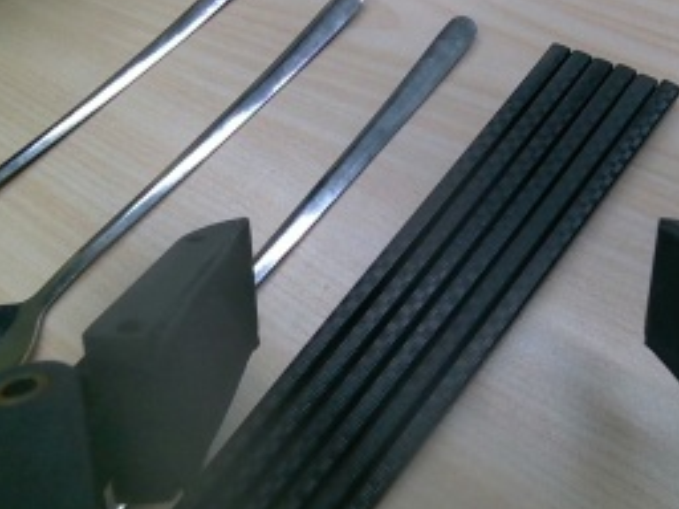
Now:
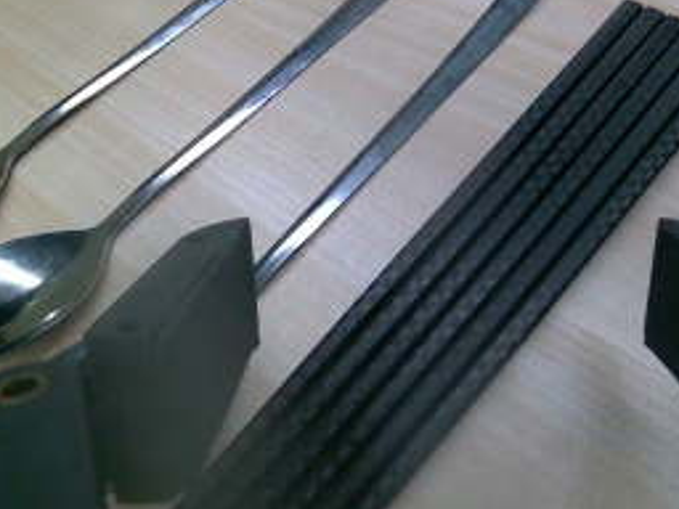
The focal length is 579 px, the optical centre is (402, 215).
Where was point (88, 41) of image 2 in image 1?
[25, 105]
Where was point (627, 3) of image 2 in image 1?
[555, 48]
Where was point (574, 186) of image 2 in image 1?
[504, 237]
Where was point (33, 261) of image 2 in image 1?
out of view
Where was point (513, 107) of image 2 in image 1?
[445, 157]
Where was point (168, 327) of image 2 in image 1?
on the gripper
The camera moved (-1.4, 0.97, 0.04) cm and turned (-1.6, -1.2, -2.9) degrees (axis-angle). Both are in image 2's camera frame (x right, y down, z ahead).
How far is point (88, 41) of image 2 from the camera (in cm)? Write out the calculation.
Match in image 1: (25, 105)
Lens distortion: small
With the camera's turn undone = (25, 105) rotated by (1.6, 1.2, 2.9) degrees = (46, 71)
Parallax in x = 46 - 88 = -42 px
Pixels from centre = 46 - 402 = -356 px
Depth = (focal length × move right - pixels from centre × move ahead) / parallax = (579 × (-1.4) - (-356) × 0.04) / (-42) = (-810.6 - (-14.24)) / (-42) = -796.36 / (-42) = 19.0 cm
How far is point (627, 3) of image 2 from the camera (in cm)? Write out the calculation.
Match in image 1: (555, 48)
Lens distortion: small
With the camera's turn undone = (555, 48) rotated by (1.6, 1.2, 2.9) degrees = (578, 38)
Parallax in x = 578 - 627 = -49 px
Pixels from centre = 578 - 402 = 176 px
Depth = (focal length × move right - pixels from centre × move ahead) / parallax = (579 × (-1.4) - 176 × 0.04) / (-49) = (-810.6 - 7.04) / (-49) = -817.64 / (-49) = 16.7 cm
